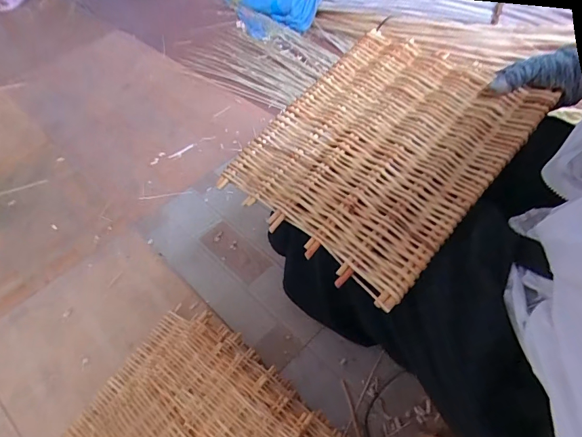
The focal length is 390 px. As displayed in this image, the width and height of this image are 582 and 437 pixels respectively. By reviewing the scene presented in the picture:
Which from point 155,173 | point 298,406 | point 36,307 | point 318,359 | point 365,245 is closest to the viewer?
point 365,245

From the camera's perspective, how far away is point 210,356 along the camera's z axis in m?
0.734

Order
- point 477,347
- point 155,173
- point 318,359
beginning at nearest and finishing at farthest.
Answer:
point 477,347 < point 318,359 < point 155,173

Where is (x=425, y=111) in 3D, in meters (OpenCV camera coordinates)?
(0.171, -0.136, 0.498)

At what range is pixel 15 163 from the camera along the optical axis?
46.88 inches

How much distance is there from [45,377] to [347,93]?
32.76 inches

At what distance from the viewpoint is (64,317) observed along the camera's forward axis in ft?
2.938

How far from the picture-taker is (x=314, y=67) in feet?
4.437

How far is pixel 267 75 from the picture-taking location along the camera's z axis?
1.313m

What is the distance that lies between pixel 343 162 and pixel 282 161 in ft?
0.264

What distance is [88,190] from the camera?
114.5 cm

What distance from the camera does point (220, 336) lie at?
0.796 m

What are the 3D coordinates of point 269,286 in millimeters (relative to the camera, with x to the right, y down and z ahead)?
(-51, 160, 923)

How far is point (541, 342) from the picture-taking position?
297mm

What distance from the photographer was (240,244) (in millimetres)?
1005

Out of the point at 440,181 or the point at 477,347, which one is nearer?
the point at 477,347

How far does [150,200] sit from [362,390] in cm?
74.7

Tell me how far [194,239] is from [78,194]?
0.408 m

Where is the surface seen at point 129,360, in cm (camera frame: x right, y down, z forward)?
(-33.8, 29.7, 82.2)

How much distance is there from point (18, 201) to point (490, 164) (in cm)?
123.6

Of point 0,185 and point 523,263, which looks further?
point 0,185

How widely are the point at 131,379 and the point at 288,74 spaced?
101.3 centimetres
